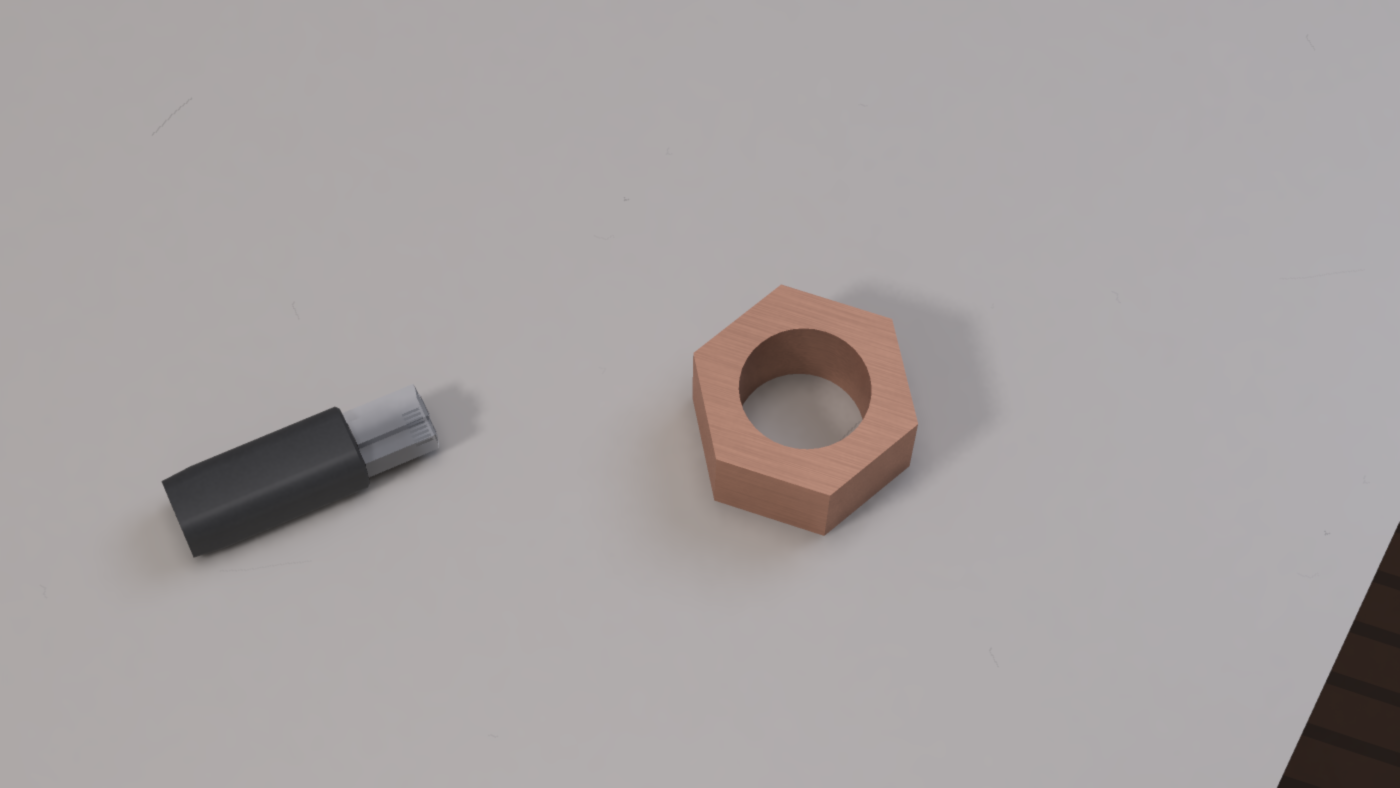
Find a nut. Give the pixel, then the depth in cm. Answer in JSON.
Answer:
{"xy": [826, 353], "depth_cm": 54.5}

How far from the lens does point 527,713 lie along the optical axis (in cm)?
52.6

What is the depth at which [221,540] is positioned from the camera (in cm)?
53.2

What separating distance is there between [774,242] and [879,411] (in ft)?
0.18

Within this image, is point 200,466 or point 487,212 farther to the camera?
point 487,212

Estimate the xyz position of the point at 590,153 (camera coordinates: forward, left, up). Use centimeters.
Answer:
(57.6, 2.2, 4.9)

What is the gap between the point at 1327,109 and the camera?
1.910 feet

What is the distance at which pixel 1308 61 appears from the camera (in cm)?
58.7

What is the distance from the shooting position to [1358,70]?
0.59 meters

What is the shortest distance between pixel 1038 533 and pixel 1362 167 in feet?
0.35

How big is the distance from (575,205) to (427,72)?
4.4 cm

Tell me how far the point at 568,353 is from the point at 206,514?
0.08 meters

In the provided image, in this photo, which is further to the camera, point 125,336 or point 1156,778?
point 125,336

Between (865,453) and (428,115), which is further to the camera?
(428,115)

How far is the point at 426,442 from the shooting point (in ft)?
1.77

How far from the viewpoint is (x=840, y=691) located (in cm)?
52.9

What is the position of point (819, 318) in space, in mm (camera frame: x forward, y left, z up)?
(538, -23, 14)

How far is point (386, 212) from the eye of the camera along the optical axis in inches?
22.41
